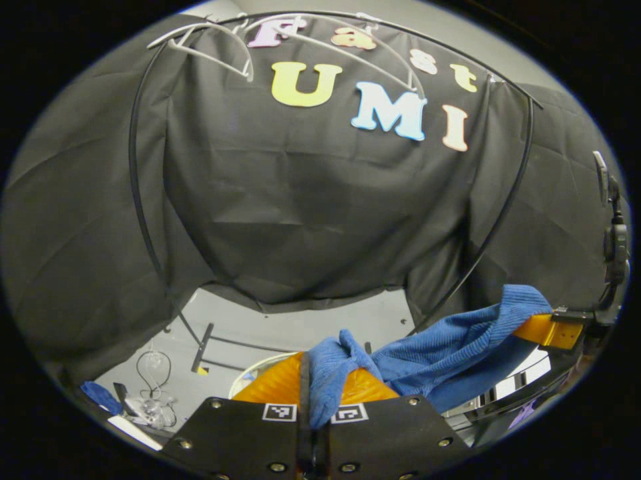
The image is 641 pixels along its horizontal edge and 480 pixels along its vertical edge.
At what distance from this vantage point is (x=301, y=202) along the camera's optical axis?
96.6 cm

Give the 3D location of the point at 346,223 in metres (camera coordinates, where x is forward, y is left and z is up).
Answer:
(1.026, -0.129, 0.094)

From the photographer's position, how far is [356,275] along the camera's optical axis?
48.74 inches

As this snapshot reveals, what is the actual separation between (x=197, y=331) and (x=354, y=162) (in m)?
1.36

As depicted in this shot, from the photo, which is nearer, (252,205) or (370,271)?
(252,205)

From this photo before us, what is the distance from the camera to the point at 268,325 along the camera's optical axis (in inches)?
44.88

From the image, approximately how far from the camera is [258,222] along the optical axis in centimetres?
100.6

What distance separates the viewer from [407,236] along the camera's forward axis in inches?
43.31

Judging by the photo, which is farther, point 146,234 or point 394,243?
point 394,243

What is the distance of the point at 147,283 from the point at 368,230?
1.22 m

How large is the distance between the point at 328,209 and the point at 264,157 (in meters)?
0.41

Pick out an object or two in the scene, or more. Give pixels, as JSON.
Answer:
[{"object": "bare white hanger", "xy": [221, 47]}, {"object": "blue knitted garment", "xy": [449, 347]}]

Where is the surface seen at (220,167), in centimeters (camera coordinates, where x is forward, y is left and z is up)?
(85.8, 46.4, 38.9)

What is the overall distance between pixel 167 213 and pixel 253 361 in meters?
1.01

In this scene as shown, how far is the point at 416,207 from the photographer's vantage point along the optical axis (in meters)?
0.99

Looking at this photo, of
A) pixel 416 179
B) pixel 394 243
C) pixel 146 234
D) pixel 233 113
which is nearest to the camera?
pixel 146 234

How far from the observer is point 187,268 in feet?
3.61

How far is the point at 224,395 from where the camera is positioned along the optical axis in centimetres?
66.3
